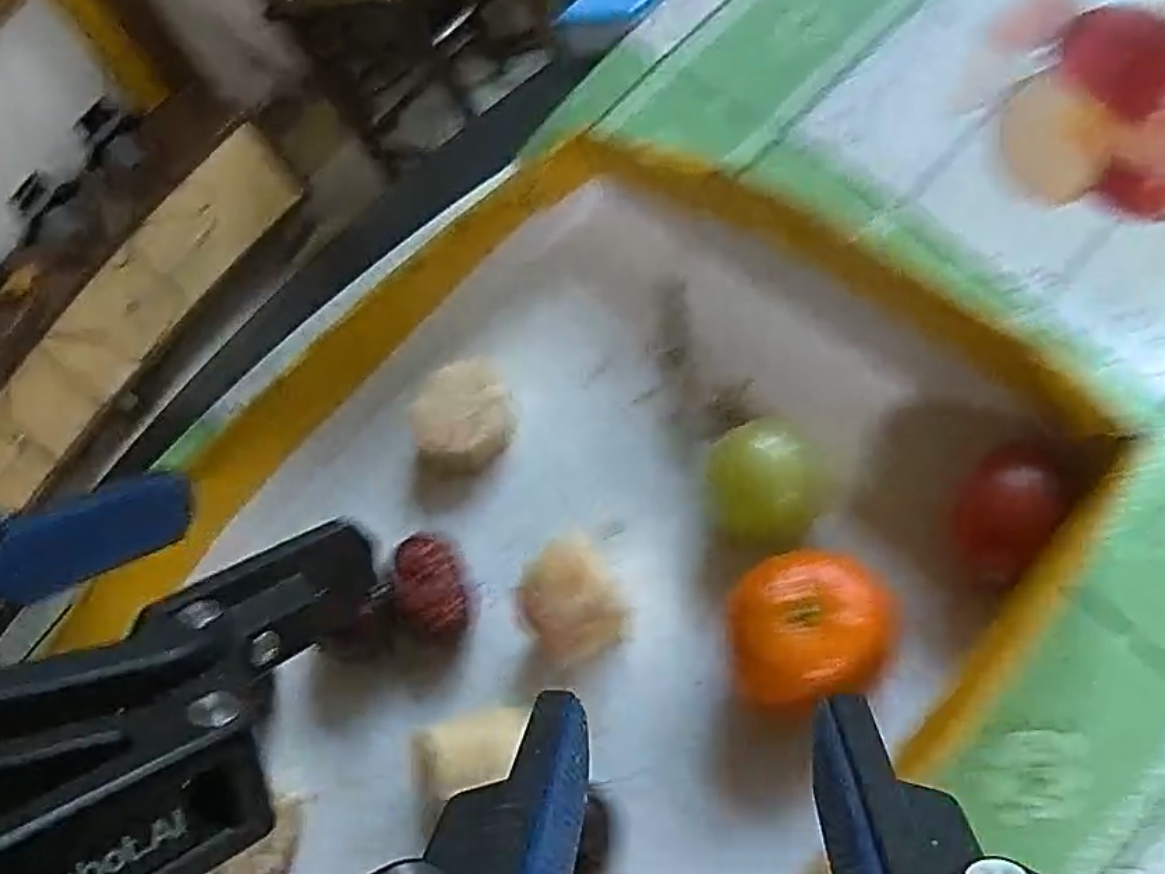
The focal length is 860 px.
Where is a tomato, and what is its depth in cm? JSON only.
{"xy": [814, 621], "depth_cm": 16.5}
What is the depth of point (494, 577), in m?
0.22
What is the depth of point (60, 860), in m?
0.07
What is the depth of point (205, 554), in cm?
23.1
